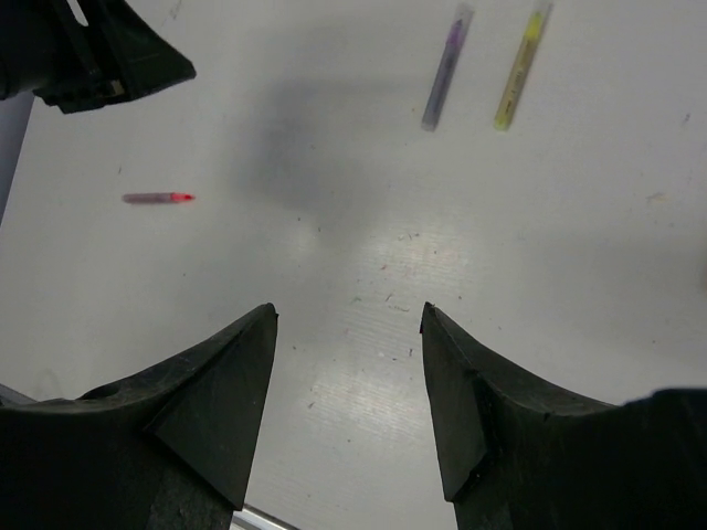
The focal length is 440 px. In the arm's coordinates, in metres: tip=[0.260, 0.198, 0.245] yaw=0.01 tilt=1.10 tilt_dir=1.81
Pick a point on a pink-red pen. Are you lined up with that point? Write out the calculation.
Pink-red pen: pixel (158, 198)
Going straight down, the gripper lands at: (470, 329)
Error right in the image ≈ -0.350 m
Error up in the image ≈ 0.153 m
Image right, in the arm's axes = (cos(yaw), sin(yaw)) = (cos(0.01), sin(0.01)) = (1.000, 0.010)
Image up, in the arm's axes = (-sin(yaw), cos(yaw)) = (-0.010, 1.000)
Move = error right · image right + error up · image up = -0.350 · (1.000, 0.010) + 0.153 · (-0.010, 1.000) = (-0.352, 0.149) m
Goal = tip + move = (0.260, 0.198) + (-0.352, 0.149) = (-0.092, 0.347) m
Length of the move = √((-0.352)² + 0.149²) = 0.382 m
Lined up (within 0.02 m)? 0.382 ≥ 0.02, so no
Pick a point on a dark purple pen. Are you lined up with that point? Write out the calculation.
Dark purple pen: pixel (444, 69)
Going straight down, the gripper lands at: (470, 329)
Error right in the image ≈ -0.013 m
Error up in the image ≈ 0.238 m
Image right, in the arm's axes = (cos(yaw), sin(yaw)) = (cos(0.01), sin(0.01)) = (1.000, 0.010)
Image up, in the arm's axes = (-sin(yaw), cos(yaw)) = (-0.010, 1.000)
Move = error right · image right + error up · image up = -0.013 · (1.000, 0.010) + 0.238 · (-0.010, 1.000) = (-0.015, 0.238) m
Goal = tip + move = (0.260, 0.198) + (-0.015, 0.238) = (0.245, 0.436) m
Length of the move = √((-0.015)² + 0.238²) = 0.238 m
Lined up (within 0.02 m)? 0.238 ≥ 0.02, so no
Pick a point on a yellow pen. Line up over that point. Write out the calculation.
Yellow pen: pixel (519, 66)
Going straight down, the gripper lands at: (470, 329)
Error right in the image ≈ 0.052 m
Error up in the image ≈ 0.224 m
Image right, in the arm's axes = (cos(yaw), sin(yaw)) = (cos(0.01), sin(0.01)) = (1.000, 0.010)
Image up, in the arm's axes = (-sin(yaw), cos(yaw)) = (-0.010, 1.000)
Move = error right · image right + error up · image up = 0.052 · (1.000, 0.010) + 0.224 · (-0.010, 1.000) = (0.050, 0.225) m
Goal = tip + move = (0.260, 0.198) + (0.050, 0.225) = (0.310, 0.423) m
Length of the move = √(0.050² + 0.225²) = 0.230 m
Lined up already (within 0.02 m)? 0.230 ≥ 0.02, so no
